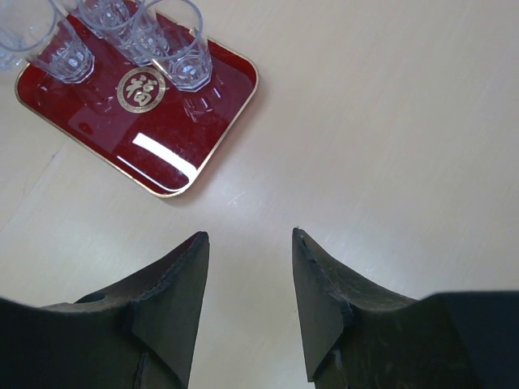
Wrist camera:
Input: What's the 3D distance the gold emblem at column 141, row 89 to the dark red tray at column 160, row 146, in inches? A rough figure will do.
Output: About 3in, straight-line.
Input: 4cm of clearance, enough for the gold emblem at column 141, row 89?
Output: No
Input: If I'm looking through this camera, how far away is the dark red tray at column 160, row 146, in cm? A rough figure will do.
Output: Looks like 33cm.
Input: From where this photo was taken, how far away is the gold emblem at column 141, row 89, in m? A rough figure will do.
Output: Its depth is about 0.35m.
